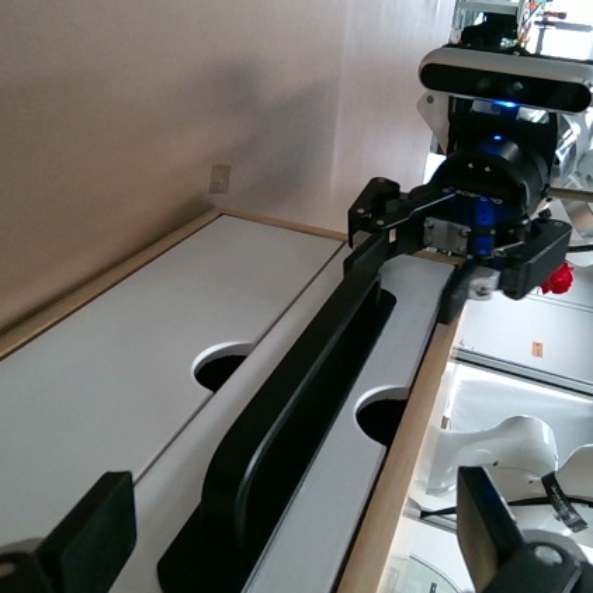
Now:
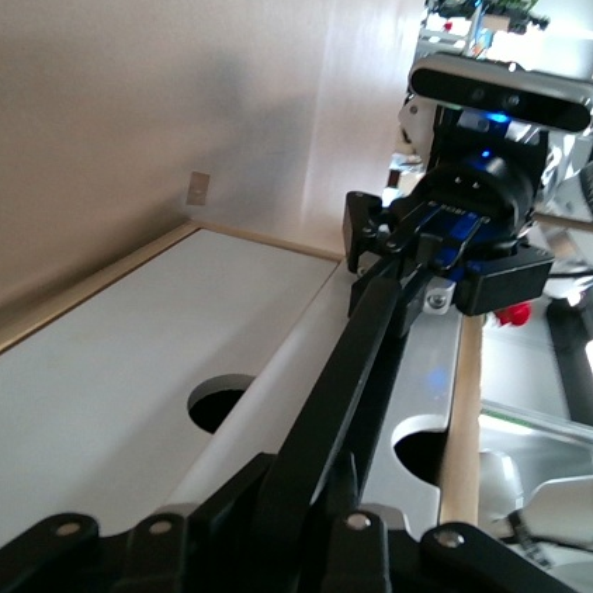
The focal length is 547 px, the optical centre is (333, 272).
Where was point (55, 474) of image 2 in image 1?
[86, 423]
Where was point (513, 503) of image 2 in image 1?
[552, 466]
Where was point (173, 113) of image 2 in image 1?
[189, 115]
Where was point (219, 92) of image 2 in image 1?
[234, 90]
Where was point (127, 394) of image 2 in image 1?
[145, 361]
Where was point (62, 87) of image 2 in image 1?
[85, 108]
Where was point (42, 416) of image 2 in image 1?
[78, 379]
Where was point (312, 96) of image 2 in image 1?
[334, 80]
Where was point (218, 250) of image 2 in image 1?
[235, 236]
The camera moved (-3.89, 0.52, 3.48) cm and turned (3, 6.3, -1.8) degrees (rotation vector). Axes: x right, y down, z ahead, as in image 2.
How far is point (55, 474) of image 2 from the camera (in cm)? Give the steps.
Same point in image 1: (86, 423)
Lens distortion: small
Corrected for the turn = (86, 423) rotated by (-3, -6.3, 1.8) degrees = (-1, 455)
Shift in x = -1 - 55 = -56 px
Pixels from centre = -1 - 333 = -334 px
Depth = (focal length × move right - pixels from centre × move ahead) / shift = (547 × (-3.89) - (-334) × 3.48) / (-56) = (-2127.83 - (-1162.32)) / (-56) = -965.51 / (-56) = 17.2 cm
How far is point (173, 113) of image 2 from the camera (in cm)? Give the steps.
Same point in image 1: (189, 115)
Lens distortion: small
Corrected for the turn = (189, 115) rotated by (-3, -6.3, 1.8) degrees = (130, 135)
Shift in x = 130 - 173 = -43 px
Pixels from centre = 130 - 333 = -203 px
Depth = (focal length × move right - pixels from centre × move ahead) / shift = (547 × (-3.89) - (-203) × 3.48) / (-43) = (-2127.83 - (-706.44)) / (-43) = -1421.39 / (-43) = 33.1 cm
